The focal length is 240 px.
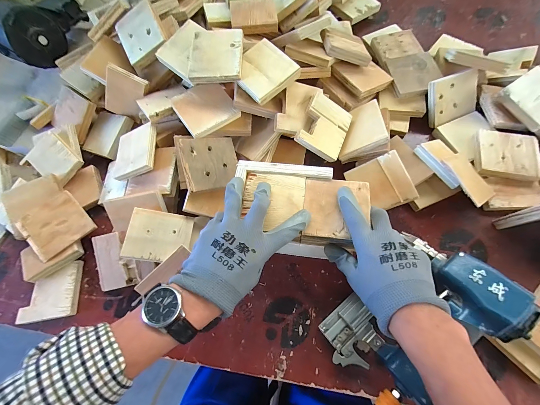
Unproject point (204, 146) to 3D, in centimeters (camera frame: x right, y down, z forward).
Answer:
(-10.9, -9.4, 39.6)

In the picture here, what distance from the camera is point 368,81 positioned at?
44.4 centimetres

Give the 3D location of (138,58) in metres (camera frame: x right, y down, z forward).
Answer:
(-0.245, -0.266, 0.442)

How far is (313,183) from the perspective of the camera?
35.1 centimetres

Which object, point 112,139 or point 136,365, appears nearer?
point 136,365

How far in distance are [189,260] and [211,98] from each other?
0.283 meters

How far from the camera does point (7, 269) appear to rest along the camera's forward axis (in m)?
0.420

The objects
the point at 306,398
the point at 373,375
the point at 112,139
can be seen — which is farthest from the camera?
the point at 112,139

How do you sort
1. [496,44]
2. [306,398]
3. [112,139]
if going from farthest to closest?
[496,44]
[112,139]
[306,398]

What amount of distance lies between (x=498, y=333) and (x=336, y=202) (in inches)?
9.79

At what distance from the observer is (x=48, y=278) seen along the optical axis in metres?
0.390

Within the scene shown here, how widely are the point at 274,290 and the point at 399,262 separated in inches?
7.50

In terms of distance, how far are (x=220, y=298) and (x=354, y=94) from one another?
1.374ft

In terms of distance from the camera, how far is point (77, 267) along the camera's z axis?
1.321ft

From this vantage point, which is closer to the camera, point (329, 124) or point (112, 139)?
point (329, 124)

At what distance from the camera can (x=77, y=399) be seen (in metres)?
0.201

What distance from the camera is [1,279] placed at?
413 millimetres

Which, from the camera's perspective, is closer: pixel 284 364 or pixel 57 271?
pixel 284 364

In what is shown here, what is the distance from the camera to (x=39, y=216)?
0.398 m

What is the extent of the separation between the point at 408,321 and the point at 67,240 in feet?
1.643

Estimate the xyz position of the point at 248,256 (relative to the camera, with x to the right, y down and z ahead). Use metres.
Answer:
(-0.025, 0.063, 0.279)

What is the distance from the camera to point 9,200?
412 mm

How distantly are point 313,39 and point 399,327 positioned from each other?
0.499 m
